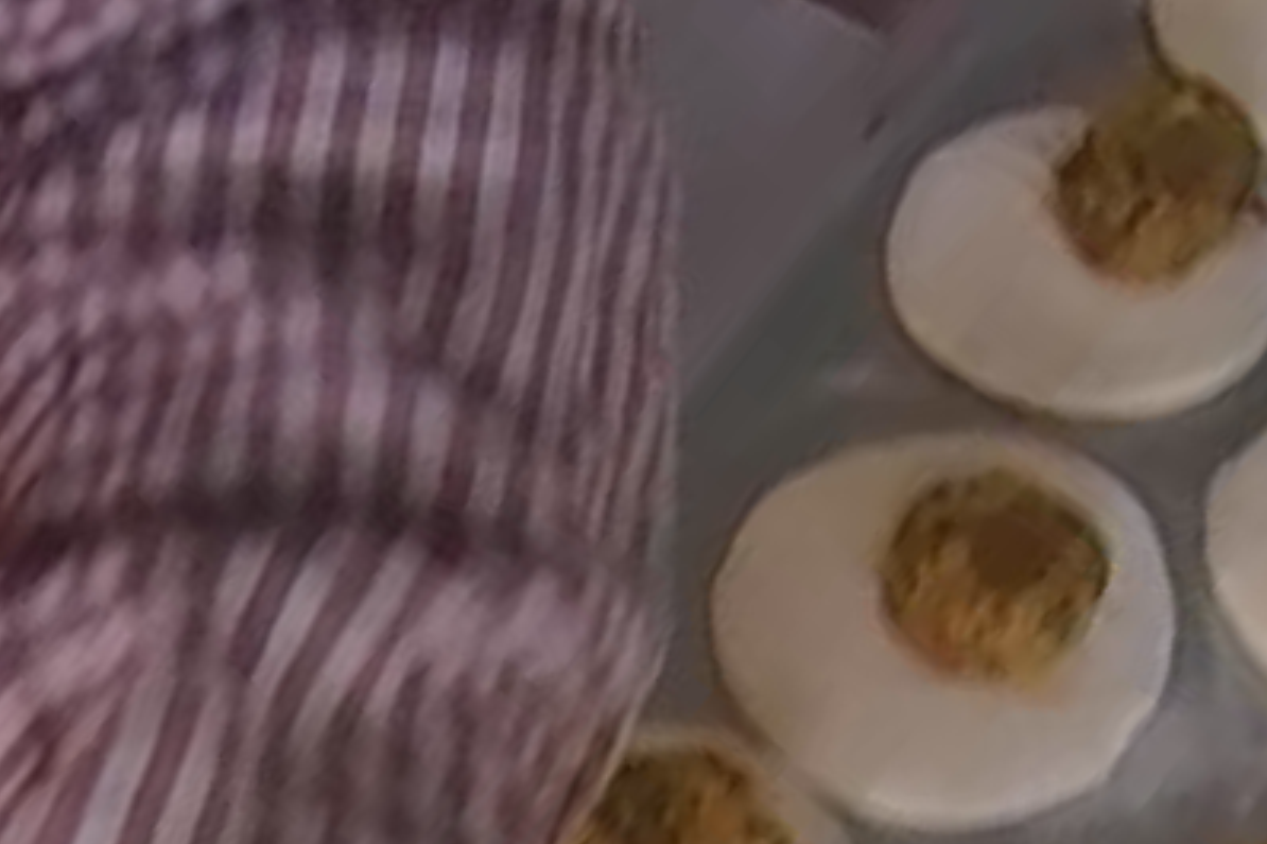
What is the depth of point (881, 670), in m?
0.391
